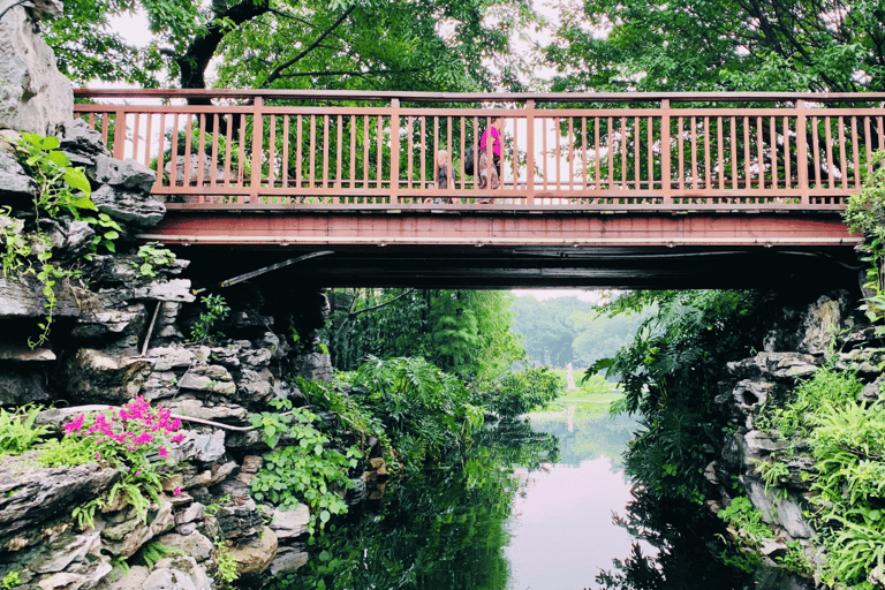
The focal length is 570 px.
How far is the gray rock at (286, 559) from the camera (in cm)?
526.8
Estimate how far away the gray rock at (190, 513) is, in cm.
447.3
